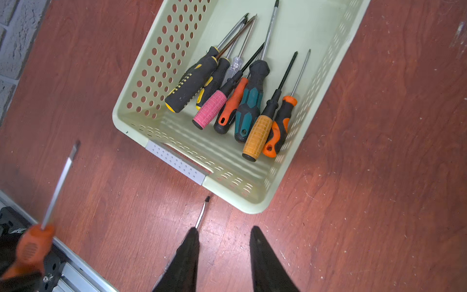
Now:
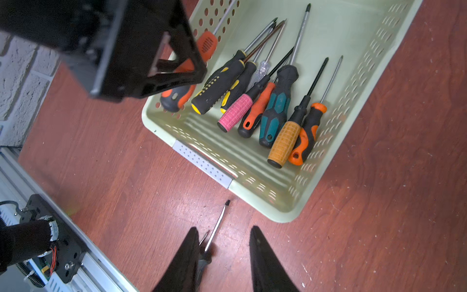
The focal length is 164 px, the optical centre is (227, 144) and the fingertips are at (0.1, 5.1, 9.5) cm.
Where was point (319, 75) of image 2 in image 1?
[289, 69]
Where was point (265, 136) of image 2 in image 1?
[240, 131]
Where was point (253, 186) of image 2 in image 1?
[228, 180]
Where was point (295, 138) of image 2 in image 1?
[267, 131]
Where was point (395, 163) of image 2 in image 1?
[359, 149]
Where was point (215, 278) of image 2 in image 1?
[200, 274]
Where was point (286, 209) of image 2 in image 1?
[257, 200]
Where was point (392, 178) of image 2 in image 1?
[358, 164]
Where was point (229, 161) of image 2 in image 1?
[207, 158]
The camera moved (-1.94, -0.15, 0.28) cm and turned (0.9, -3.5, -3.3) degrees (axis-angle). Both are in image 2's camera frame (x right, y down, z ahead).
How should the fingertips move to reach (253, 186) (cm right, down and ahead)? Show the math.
Same point in image 1: (228, 180)
Lens distortion: small
Without the rotation = (228, 180) rotated by (-0.9, 3.5, 3.3) degrees = (236, 183)
Disparity in x = 236 − 253 = -17 px
Pixels from centre = 236 − 227 = 9 px
Depth = (focal length × move right − pixels from centre × move ahead) ÷ disparity = (164 × (-1.94) − 9 × 0.28) ÷ (-17) = (-318.16 − 2.52) ÷ (-17) = -320.68 ÷ (-17) = 18.9 cm
Right of the camera ≈ 3.0 cm
Down from the camera ≈ 4.5 cm
Offset = (right, down, depth) − fingertips = (3.0, 4.5, 18.9) − (0.1, 5.1, 9.5) = (2.9, -0.6, 9.4) cm
Between the fingers? no
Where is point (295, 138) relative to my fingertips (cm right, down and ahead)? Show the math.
Same point in image 1: (267, 131)
Lens distortion: small
Without the rotation = (267, 131) rotated by (-0.9, 3.5, 3.3) degrees = (278, 136)
Disparity in x = 278 − 295 = -17 px
Pixels from centre = 278 − 227 = 51 px
Depth = (focal length × move right − pixels from centre × move ahead) ÷ disparity = (164 × (-1.94) − 51 × 0.28) ÷ (-17) = (-318.16 − 14.28) ÷ (-17) = -332.44 ÷ (-17) = 19.6 cm
Right of the camera = (x − centre x) × depth ÷ focal length = (295 − 227) × 19.6 ÷ 164 = 8.1 cm
Down from the camera = (y − centre y) × depth ÷ focal length = (138 − 144) × 19.6 ÷ 164 = -0.7 cm
Offset = (right, down, depth) − fingertips = (8.1, -0.7, 19.6) − (0.1, 5.1, 9.5) = (8.0, -5.8, 10.1) cm
Between the fingers? no
